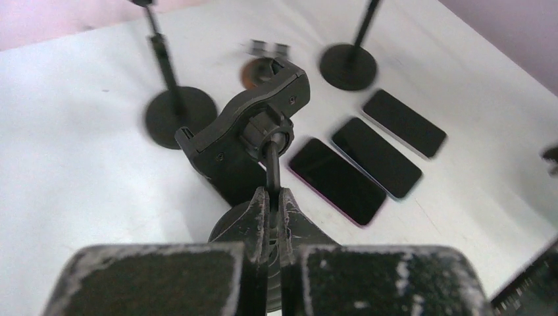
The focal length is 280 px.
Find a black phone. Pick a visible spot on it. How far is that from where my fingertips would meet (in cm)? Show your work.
Where the fingertips would meet: pixel (276, 192), depth: about 14.9 cm
Black phone: pixel (380, 160), depth: about 43.9 cm
Ahead = object depth - fingertip depth = 43.9 - 14.9 = 29.0 cm
Right of the fingertips: about 15.7 cm
Down from the fingertips: about -1.4 cm
Distance = sqrt(ahead^2 + right^2 + down^2) = sqrt(29.0^2 + 15.7^2 + (-1.4)^2) = 33.0 cm
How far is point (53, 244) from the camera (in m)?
0.341
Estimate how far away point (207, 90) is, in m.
0.478
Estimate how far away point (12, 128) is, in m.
0.407
